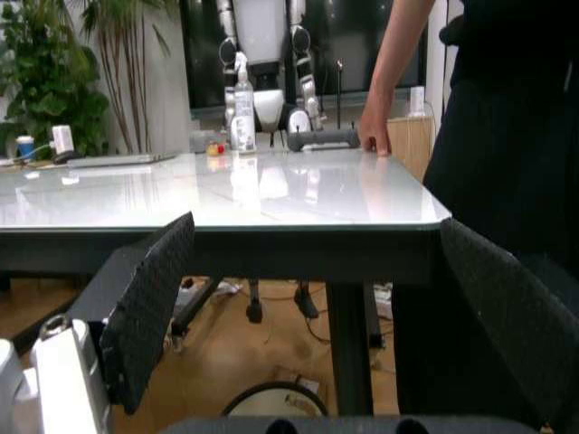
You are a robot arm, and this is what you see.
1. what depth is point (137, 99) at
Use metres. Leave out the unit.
2.79
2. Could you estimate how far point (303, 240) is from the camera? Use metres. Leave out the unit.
0.26
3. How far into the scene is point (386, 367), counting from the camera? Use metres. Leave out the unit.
1.29
